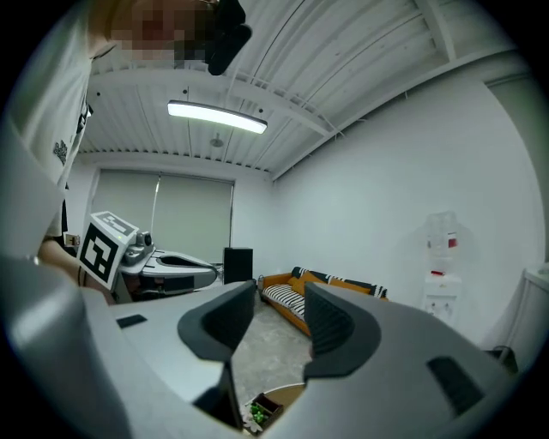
If I'm looking through this camera, how far away is point (188, 144)?
A. 6.9 feet
B. 3.7 feet
A
Depth to point (237, 166), please.
A. 35.5 feet
B. 10.1 feet
C. 66.6 feet
D. 18.9 feet
B
Is point (247, 111) in front of point (385, 135), as seen from the camera?
A. No
B. Yes
A
What's the depth to point (178, 192)?
A. 20.7 feet
B. 8.6 feet
C. 13.3 feet
B
Please determine whether point (279, 297) is closer to the camera than point (275, 333).
A. No
B. Yes
A
